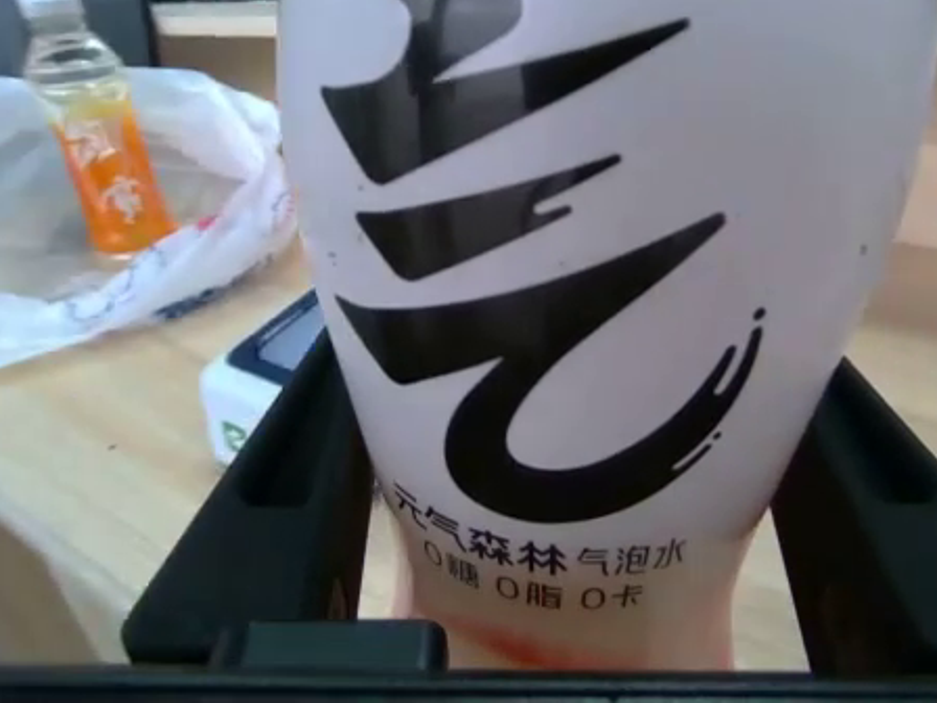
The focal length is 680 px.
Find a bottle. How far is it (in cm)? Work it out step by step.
Position in the image: (72, 65)
Opposite edges: (54, 121), (127, 92)
Apparent span = sqrt((127 - 54)**2 + (121 - 92)**2) = 79 px
Real span ~ 5.9 cm
Depth = focal length * real span / apparent span = 680 * 5.9 / 79 = 50.8 cm
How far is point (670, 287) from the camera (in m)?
0.07
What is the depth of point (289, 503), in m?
0.08
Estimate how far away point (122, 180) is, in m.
0.56
